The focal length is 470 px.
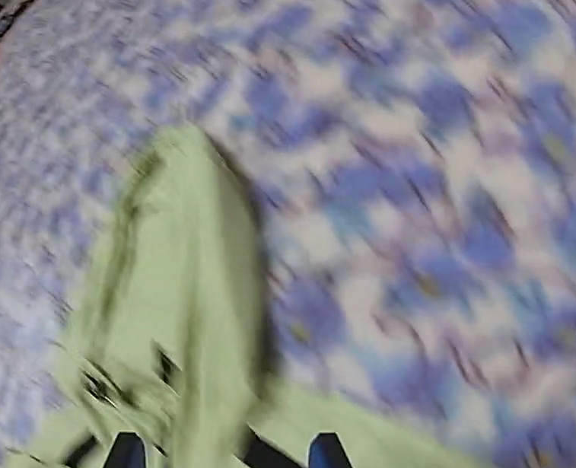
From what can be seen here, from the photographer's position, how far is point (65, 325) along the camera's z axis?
1.591 feet

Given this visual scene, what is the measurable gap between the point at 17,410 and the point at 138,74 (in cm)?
47.3

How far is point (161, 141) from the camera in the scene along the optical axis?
1.484 feet

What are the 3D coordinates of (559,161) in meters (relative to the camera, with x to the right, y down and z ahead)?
(0.171, -0.053, 0.258)

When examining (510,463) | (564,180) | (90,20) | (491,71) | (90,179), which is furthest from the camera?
(90,20)

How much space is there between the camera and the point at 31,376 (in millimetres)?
500

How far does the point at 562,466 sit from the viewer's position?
19.7 cm

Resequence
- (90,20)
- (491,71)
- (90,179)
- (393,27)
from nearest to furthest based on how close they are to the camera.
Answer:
(491,71)
(393,27)
(90,179)
(90,20)

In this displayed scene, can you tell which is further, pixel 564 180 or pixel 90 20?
pixel 90 20

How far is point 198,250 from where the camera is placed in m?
0.353

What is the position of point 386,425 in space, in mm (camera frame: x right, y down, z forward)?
(61, 109, 253)

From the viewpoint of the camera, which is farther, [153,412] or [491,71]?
[153,412]

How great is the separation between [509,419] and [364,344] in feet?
0.335

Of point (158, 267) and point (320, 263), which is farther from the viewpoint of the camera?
point (158, 267)

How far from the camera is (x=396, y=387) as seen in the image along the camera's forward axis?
263 millimetres

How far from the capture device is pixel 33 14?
1096 millimetres

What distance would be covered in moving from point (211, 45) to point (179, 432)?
1.348ft

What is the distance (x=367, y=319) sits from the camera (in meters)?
0.288

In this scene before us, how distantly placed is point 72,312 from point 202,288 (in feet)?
0.800

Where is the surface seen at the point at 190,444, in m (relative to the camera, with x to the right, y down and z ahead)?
(-0.071, 0.154, 0.314)

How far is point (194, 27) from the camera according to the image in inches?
21.32

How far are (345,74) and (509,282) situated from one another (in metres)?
0.215

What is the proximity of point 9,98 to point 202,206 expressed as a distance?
35.60 inches
